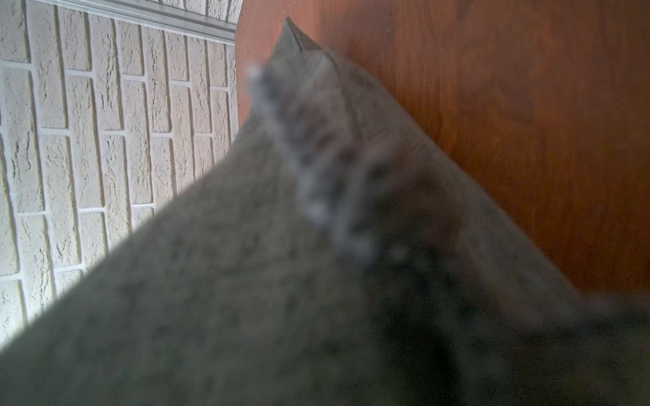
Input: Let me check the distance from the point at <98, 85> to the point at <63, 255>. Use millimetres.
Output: 347
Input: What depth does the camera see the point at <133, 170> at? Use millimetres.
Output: 527
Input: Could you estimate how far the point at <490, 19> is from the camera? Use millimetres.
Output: 77
